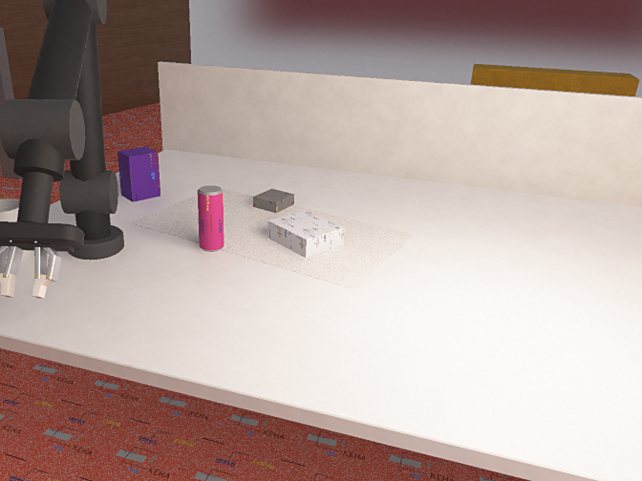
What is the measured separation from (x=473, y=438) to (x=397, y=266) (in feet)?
1.620

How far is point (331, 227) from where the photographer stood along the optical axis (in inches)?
49.57

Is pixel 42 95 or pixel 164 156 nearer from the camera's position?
pixel 42 95

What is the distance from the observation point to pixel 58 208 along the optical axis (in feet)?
4.573

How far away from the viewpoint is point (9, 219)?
3.538 ft

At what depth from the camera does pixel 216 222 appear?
3.890 ft

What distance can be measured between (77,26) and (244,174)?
81.1cm

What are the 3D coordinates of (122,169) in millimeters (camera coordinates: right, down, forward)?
(-513, -184, 1456)

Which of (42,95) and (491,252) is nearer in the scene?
(42,95)

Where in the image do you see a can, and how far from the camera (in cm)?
(210,218), 117.6 cm

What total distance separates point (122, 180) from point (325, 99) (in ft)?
2.143

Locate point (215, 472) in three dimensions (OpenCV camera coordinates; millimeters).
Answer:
(-278, 614, 1498)

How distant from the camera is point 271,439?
1.625 m

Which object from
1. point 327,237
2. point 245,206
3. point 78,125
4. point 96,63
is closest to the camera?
point 78,125

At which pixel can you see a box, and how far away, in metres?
(273,200), 1.438 metres

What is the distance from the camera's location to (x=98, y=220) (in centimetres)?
114.2

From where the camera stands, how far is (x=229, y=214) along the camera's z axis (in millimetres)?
1417

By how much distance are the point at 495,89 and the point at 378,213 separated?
49.6 cm

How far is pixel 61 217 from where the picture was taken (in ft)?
4.410
